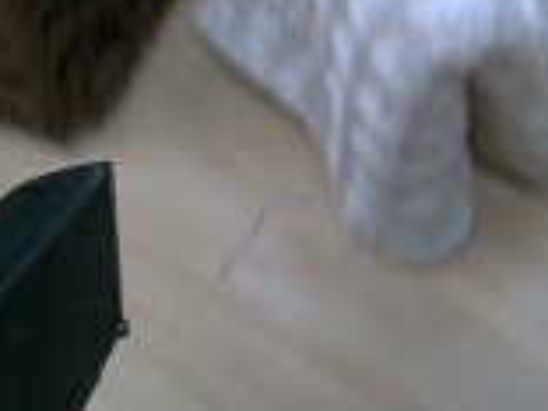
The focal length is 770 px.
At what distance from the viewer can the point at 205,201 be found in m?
0.175

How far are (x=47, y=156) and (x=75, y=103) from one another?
0.018m

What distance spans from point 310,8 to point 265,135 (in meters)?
0.044

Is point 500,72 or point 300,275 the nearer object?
point 500,72

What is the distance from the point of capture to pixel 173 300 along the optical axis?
16.4 cm

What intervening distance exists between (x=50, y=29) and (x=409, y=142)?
7.8 centimetres

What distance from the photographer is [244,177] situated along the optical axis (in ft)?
0.585

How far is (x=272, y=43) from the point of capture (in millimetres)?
172

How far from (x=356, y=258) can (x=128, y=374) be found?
0.052 metres

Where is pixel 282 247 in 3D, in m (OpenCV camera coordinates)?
(0.002, 0.009, 0.168)

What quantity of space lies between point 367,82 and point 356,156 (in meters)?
0.018

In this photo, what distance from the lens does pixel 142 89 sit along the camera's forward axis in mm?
193

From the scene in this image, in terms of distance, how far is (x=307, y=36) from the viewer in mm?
154

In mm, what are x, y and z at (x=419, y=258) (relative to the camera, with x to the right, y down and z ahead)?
(31, 11, 162)

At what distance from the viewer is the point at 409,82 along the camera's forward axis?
124 mm

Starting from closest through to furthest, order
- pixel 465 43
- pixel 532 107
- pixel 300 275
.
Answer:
pixel 465 43 < pixel 532 107 < pixel 300 275

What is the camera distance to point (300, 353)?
0.511ft

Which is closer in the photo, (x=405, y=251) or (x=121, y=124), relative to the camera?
(x=405, y=251)

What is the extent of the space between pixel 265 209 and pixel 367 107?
4.9 centimetres

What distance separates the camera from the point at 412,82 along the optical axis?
124mm

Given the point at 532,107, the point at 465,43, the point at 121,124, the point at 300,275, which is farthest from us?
the point at 121,124

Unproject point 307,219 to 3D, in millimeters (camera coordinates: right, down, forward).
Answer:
(8, 3, 171)

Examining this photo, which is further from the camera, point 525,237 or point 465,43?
point 525,237
